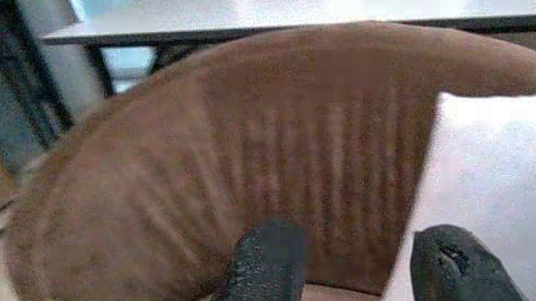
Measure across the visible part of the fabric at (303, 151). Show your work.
True span ≈ 40.7 cm
Edge pixels: (279, 32), (331, 284)
Span in pixels = √((331 − 279)² + (284 − 32)²) = 257 px
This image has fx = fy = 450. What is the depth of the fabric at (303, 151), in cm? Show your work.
Distance = focal length × true span ÷ span in pixels = 450 × 40.7 ÷ 257 = 71.3 cm
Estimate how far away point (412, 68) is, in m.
0.607
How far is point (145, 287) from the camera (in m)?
0.679
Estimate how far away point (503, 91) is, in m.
0.548
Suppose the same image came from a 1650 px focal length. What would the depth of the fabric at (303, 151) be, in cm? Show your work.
Distance = focal length × true span ÷ span in pixels = 1650 × 40.7 ÷ 257 = 261.3 cm
